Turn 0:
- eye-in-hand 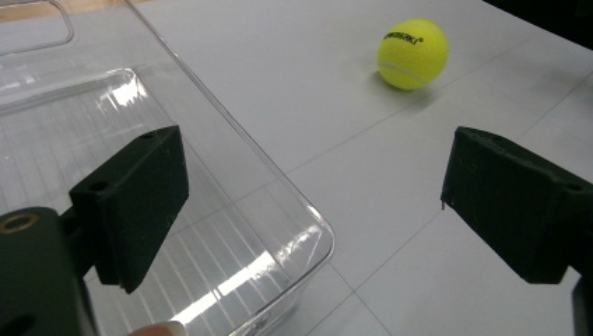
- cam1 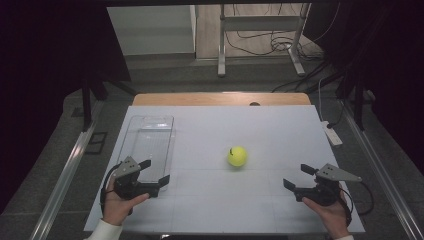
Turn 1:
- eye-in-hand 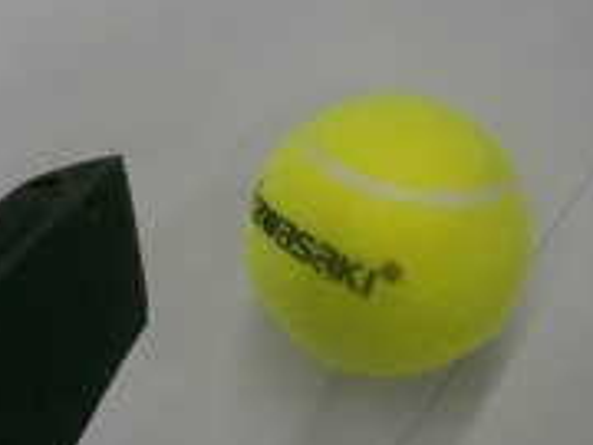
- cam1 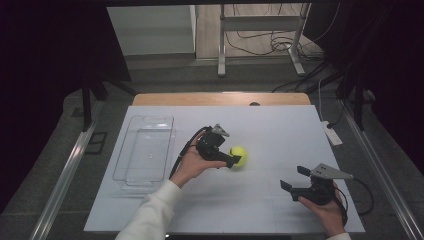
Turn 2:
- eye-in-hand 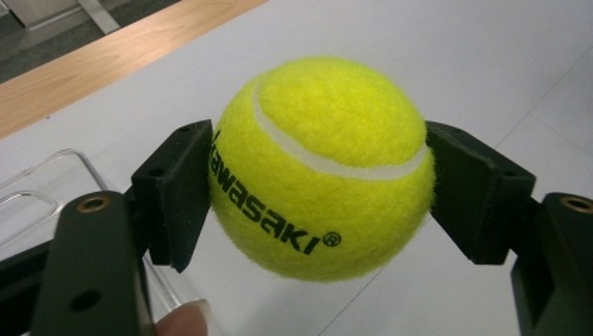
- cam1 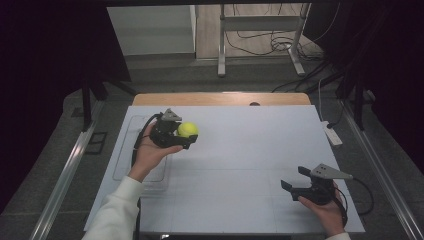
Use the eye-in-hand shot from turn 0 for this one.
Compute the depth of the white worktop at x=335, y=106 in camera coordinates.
about 289 millimeters
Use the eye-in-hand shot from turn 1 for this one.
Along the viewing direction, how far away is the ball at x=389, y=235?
about 141 millimeters
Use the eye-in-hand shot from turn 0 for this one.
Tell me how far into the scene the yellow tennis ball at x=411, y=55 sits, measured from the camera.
about 277 millimeters
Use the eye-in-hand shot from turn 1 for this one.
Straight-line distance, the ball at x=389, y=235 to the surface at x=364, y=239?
about 5 millimeters
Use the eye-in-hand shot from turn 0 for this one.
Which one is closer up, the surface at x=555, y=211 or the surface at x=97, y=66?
the surface at x=555, y=211
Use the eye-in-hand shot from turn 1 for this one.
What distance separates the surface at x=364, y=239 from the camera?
about 141 millimeters
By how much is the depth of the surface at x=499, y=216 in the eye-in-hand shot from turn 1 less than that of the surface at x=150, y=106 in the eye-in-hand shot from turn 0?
103 millimeters
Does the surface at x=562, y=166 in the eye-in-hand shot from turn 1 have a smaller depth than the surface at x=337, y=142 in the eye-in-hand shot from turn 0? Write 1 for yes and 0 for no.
1
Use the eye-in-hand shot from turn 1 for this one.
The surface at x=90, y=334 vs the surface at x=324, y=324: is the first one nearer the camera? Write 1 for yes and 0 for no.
1
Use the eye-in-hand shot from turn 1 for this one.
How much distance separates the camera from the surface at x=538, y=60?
about 240 millimeters
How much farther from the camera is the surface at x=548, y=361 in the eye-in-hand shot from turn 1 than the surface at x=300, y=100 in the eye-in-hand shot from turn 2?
107 millimeters
